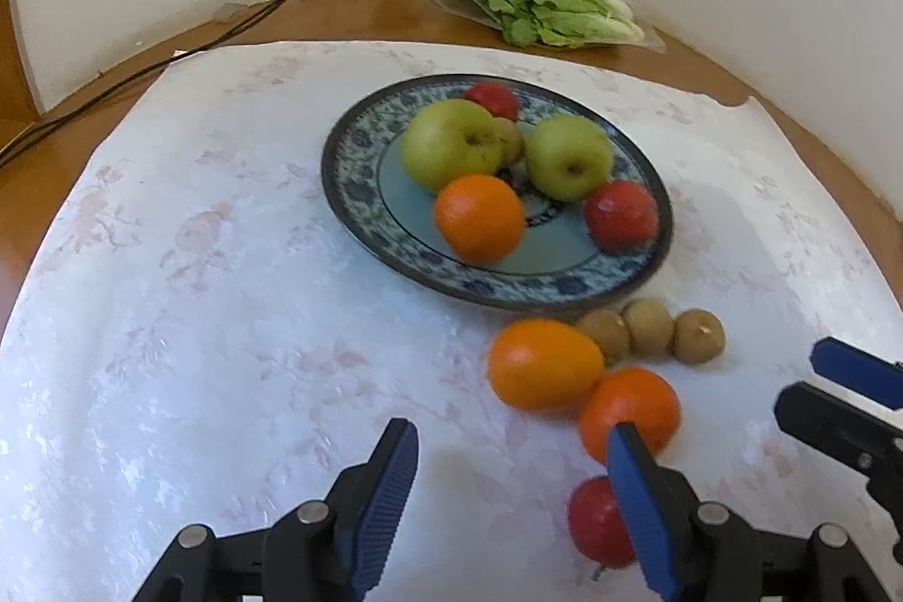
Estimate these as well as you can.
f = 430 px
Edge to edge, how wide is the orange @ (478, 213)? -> ~0.031 meters
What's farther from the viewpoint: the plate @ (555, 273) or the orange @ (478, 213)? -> the plate
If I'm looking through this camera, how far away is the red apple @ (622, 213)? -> ~0.177 meters
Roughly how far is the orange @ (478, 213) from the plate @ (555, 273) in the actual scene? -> ~0.048 meters
